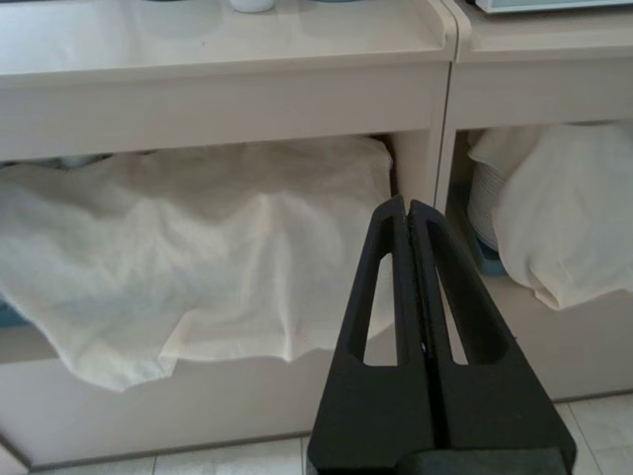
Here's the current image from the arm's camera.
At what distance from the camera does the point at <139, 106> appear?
roughly 57.0 cm
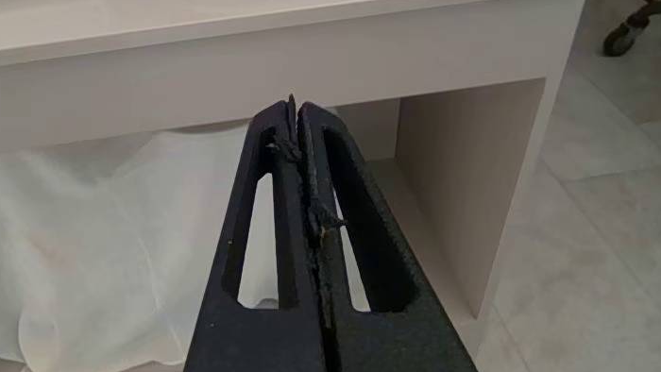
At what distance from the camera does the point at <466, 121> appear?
roughly 77.3 cm
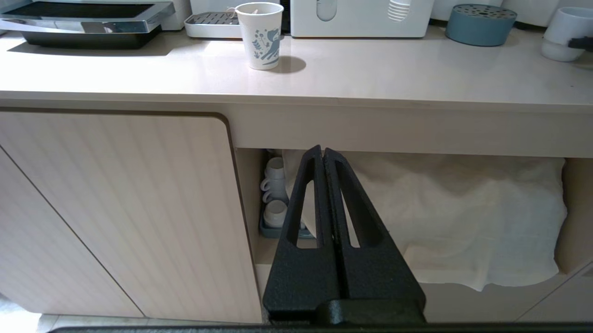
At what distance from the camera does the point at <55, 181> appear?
roughly 57.6 cm
